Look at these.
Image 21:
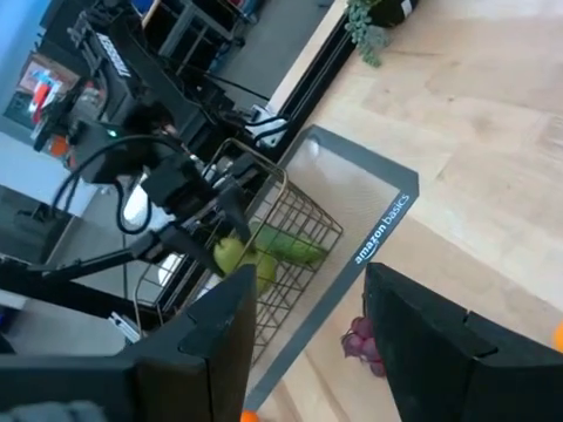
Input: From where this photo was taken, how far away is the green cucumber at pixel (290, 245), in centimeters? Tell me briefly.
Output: Around 47.3 cm.
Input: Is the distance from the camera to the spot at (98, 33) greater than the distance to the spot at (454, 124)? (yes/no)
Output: Yes
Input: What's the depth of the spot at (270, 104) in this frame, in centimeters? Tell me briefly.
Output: Close to 78.9 cm.
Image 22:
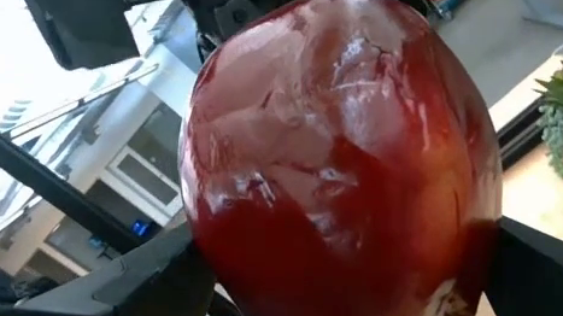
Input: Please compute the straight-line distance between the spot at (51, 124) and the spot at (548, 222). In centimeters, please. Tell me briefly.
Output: Roughly 469.5 cm in a straight line.
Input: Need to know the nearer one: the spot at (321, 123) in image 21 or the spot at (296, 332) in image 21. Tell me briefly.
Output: Closer: the spot at (296, 332) in image 21
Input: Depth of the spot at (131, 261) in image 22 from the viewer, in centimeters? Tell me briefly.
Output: I'd say 7.4 cm.
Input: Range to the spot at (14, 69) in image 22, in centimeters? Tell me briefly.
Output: Close to 370.1 cm.
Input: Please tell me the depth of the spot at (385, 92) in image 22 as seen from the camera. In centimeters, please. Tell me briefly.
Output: Somewhere near 6.7 cm.
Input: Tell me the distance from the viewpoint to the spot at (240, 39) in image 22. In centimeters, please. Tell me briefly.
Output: Roughly 8.2 cm.
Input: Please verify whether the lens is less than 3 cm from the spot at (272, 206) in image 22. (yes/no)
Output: No
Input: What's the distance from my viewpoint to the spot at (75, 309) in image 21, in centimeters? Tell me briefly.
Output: 62.6 cm, roughly.
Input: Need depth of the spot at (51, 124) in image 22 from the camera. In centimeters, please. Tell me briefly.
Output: I'd estimate 423.5 cm.
